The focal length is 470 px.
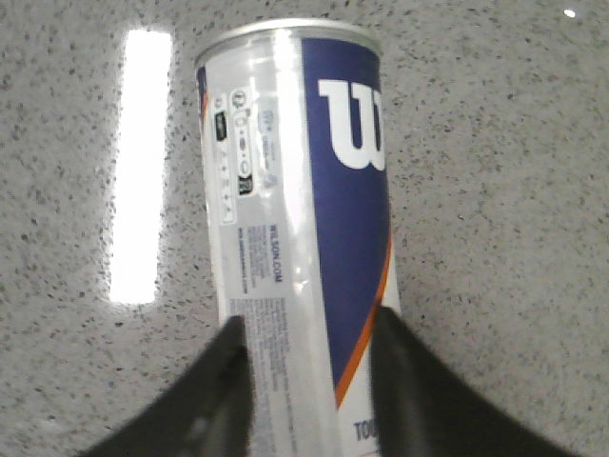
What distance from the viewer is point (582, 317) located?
0.251 meters

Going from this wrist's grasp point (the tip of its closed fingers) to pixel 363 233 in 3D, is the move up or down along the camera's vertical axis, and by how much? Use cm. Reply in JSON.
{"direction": "up", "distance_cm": 2.7}

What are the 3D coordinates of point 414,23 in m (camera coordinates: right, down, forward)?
(0.058, -0.099, 0.242)

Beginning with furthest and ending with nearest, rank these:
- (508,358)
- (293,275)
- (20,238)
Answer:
1. (20,238)
2. (293,275)
3. (508,358)

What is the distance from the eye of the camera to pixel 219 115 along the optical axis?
13.0cm

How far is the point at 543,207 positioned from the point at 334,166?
172mm

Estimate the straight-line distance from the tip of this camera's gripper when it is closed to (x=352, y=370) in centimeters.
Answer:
1.6

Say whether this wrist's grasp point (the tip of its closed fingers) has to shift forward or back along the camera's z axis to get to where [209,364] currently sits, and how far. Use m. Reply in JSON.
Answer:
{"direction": "back", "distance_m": 0.028}

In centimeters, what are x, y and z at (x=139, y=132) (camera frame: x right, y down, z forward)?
(-7.6, -4.0, 22.0)

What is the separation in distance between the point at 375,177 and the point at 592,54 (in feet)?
0.653

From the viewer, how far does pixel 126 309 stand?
21.7 cm

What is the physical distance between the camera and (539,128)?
251mm

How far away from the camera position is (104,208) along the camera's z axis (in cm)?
21.7

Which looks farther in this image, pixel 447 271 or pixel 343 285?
pixel 447 271

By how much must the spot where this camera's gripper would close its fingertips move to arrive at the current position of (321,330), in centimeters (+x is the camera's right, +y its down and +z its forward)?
(0.2, -0.2, 0.7)

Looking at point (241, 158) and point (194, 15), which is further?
point (194, 15)

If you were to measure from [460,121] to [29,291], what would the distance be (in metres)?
0.222

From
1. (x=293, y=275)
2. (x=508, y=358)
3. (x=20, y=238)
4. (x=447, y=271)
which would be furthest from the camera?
(x=447, y=271)

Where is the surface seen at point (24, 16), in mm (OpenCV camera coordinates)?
(-126, -91, 214)

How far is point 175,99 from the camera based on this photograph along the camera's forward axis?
0.223m

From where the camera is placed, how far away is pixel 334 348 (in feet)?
0.407

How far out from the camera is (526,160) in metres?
0.249

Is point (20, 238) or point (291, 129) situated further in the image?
point (20, 238)

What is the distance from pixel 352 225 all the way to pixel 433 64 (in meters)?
0.151

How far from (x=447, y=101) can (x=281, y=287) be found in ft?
0.538

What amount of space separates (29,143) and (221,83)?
0.131 m

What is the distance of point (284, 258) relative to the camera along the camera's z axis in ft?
0.407
